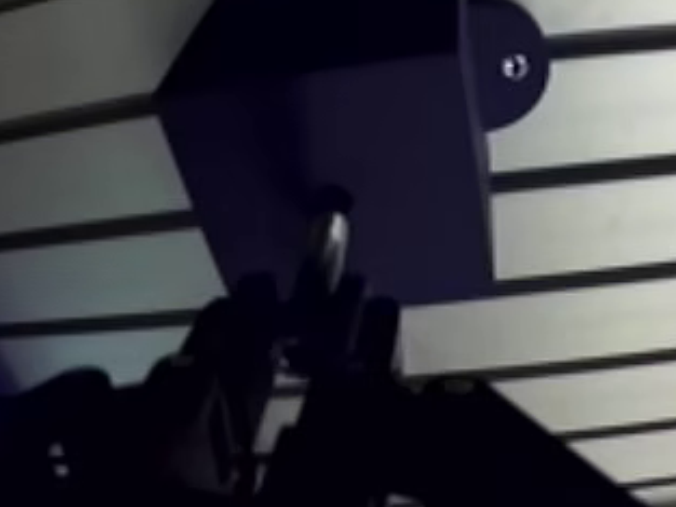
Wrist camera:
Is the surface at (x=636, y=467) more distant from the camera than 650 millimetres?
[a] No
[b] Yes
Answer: [a] No
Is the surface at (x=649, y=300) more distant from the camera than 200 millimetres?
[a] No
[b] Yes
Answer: [b] Yes
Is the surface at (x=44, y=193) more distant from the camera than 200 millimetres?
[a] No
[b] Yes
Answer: [b] Yes
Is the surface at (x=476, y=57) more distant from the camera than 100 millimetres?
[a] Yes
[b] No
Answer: [a] Yes
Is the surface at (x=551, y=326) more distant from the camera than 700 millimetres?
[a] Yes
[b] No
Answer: [b] No
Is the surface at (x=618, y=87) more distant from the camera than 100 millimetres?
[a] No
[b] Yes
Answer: [b] Yes
